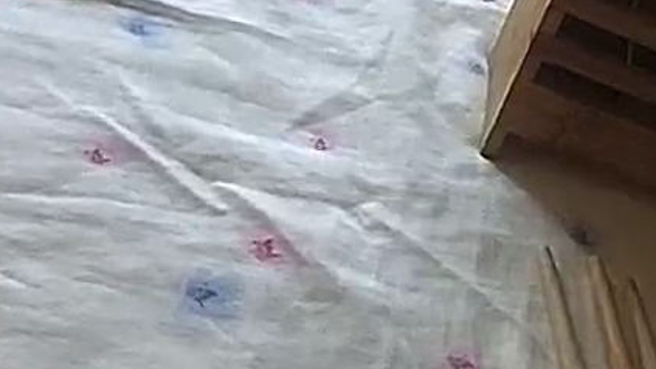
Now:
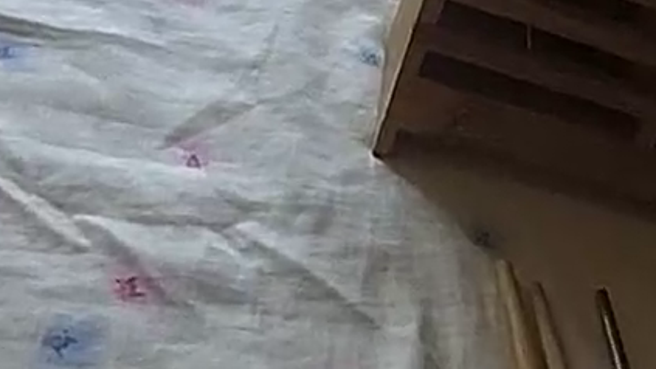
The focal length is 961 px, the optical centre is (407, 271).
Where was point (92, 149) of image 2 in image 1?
[227, 124]
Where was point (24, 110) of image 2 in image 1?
[161, 83]
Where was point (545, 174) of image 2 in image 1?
[635, 185]
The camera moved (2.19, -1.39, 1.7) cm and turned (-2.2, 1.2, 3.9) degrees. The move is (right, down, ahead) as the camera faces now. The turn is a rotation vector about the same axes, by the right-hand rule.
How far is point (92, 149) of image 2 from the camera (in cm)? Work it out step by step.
In image 1: (227, 124)
Lens distortion: too large to triangulate
Depth ≈ 22.2 cm
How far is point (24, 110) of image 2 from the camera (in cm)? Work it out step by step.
In image 1: (161, 83)
Lens distortion: too large to triangulate
Depth ≈ 22.2 cm
